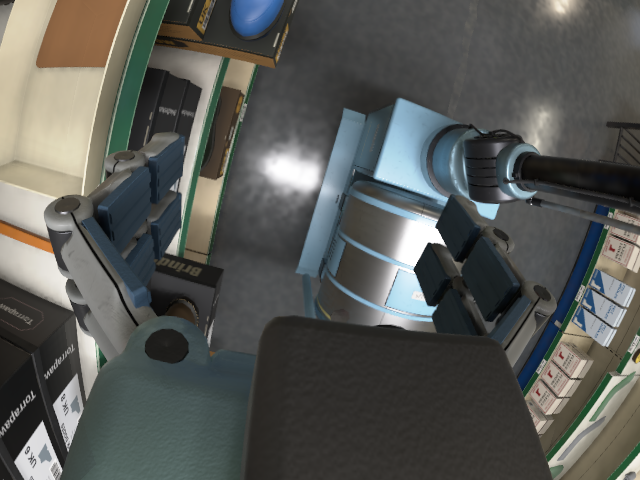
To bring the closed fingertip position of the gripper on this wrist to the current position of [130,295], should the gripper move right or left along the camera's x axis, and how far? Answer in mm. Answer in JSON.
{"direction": "left", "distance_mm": 35}

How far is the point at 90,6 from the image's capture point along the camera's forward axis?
0.274 meters

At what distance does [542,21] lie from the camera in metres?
1.237

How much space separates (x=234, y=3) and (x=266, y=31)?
8.6cm

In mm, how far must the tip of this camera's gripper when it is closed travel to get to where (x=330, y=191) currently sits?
1151

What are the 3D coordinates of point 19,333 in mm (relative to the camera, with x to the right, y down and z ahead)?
(-400, 125, 300)

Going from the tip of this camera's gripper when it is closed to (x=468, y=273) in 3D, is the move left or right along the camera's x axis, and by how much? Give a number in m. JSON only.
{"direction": "right", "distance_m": 0.062}

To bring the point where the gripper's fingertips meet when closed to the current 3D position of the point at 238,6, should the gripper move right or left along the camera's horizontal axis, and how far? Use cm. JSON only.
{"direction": "left", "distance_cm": 14.6}

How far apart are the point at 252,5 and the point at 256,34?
6.2 cm

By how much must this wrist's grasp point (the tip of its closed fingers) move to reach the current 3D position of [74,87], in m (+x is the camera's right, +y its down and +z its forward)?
(-0.307, -0.178, 0.158)

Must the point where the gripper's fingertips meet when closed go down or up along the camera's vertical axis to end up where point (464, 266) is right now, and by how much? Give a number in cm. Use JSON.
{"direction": "down", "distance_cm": 2.5}

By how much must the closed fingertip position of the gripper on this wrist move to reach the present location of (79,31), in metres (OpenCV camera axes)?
(-0.301, -0.249, 0.133)

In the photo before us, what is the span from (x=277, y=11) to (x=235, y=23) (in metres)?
0.085

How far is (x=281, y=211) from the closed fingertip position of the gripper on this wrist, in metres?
1.318

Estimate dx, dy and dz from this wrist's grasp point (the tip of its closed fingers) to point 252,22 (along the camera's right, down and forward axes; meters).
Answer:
(-0.120, -0.383, 0.359)

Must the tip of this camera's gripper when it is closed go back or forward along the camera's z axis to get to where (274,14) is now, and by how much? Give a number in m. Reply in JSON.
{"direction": "forward", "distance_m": 0.373}

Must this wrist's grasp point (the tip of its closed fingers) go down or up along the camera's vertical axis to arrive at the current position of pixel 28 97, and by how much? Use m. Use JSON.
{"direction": "up", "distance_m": 0.181}

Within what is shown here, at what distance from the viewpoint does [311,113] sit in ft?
4.390

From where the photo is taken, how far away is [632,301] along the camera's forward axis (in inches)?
56.35

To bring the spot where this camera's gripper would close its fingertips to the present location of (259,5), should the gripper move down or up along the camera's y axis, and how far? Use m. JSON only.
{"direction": "up", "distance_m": 0.413}
